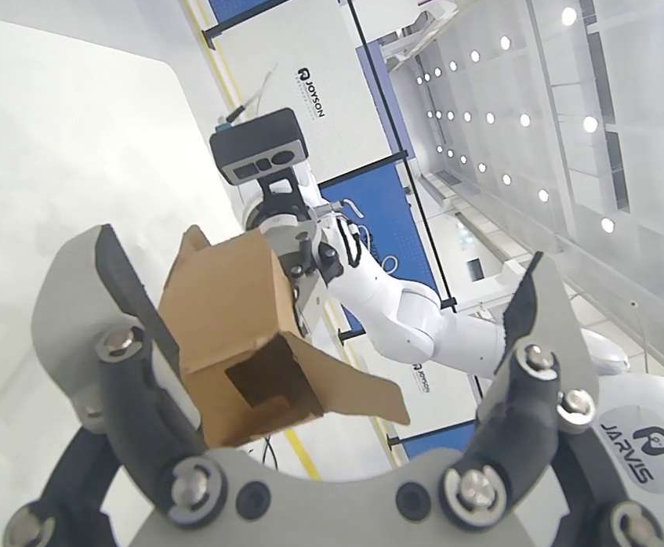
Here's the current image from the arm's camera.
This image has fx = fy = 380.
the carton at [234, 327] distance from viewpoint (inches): 7.8
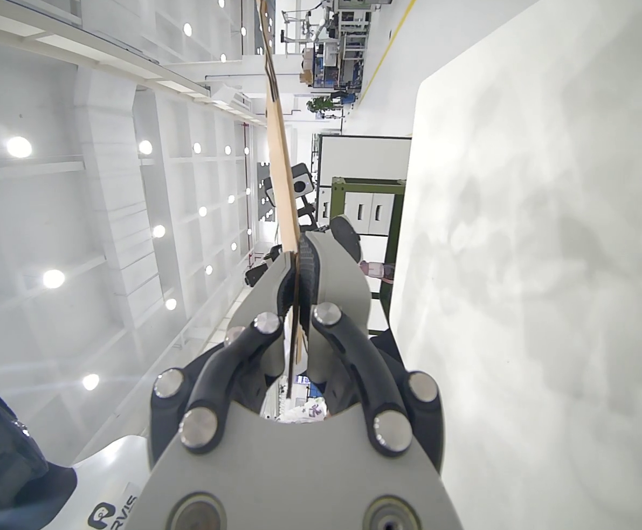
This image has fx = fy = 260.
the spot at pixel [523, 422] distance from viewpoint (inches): 9.2
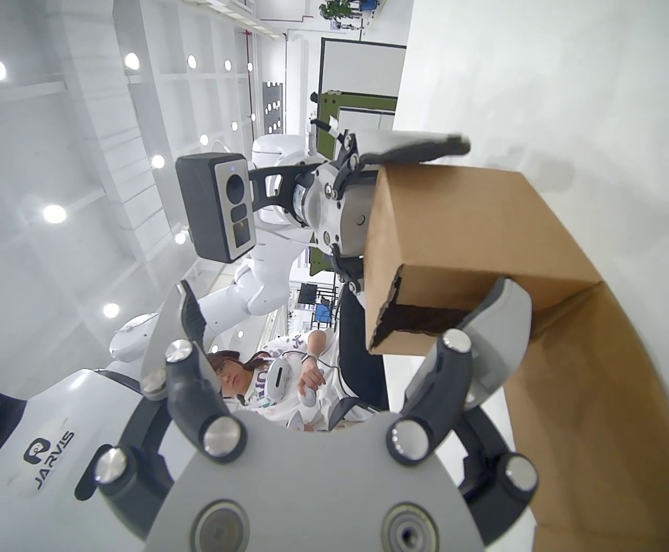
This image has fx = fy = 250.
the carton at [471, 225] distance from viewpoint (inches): 4.0
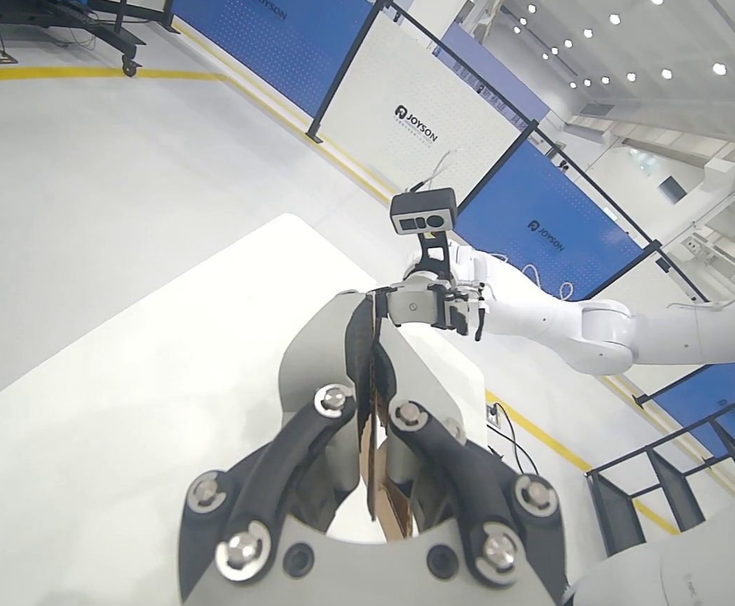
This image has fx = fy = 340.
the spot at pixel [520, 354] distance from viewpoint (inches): 96.4
